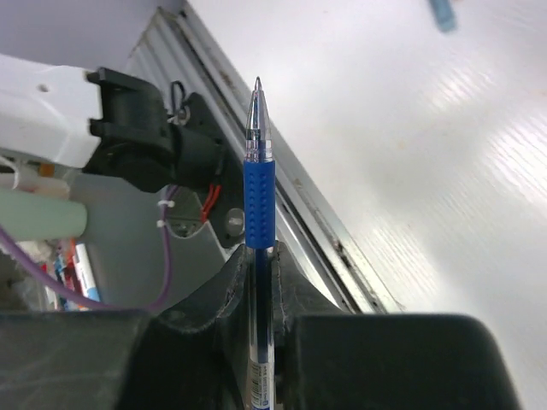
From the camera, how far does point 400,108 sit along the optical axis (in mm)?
262

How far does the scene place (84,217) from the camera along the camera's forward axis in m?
0.581

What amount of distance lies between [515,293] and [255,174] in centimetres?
19.4

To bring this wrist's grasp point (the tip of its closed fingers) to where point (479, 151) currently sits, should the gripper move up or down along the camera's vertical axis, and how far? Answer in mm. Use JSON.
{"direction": "up", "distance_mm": 57}

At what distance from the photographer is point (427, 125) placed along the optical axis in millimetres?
249

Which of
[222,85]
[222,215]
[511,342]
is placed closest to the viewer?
[511,342]

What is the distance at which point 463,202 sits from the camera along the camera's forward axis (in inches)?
9.04

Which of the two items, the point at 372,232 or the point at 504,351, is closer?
the point at 504,351

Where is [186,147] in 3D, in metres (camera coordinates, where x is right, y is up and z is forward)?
(-0.085, 0.058, 0.325)

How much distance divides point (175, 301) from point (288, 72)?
297mm

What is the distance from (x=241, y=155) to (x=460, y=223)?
0.712ft

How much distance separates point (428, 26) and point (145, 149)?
0.242m

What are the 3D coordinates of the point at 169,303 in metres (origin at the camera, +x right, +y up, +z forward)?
(-0.132, -0.121, 0.422)

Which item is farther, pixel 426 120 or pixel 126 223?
pixel 126 223

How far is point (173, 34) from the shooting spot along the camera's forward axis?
0.472 metres

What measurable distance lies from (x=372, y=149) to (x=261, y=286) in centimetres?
19.5

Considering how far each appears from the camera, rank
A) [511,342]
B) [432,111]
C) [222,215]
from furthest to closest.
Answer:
[222,215] → [432,111] → [511,342]

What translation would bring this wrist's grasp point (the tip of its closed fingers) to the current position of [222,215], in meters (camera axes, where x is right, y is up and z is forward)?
(-0.052, 0.010, 0.219)

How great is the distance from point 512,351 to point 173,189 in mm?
372

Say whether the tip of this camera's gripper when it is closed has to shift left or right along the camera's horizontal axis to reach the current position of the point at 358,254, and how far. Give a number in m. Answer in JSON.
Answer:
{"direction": "right", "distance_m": 0.073}

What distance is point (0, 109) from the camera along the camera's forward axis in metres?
0.209

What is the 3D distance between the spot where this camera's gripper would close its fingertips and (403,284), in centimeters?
14.8

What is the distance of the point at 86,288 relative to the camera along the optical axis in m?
0.527

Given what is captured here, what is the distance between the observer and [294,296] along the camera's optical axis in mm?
85

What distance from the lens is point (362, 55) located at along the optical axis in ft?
0.939

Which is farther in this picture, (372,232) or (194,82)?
(194,82)

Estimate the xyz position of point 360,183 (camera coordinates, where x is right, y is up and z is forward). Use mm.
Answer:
(70, 20, 279)
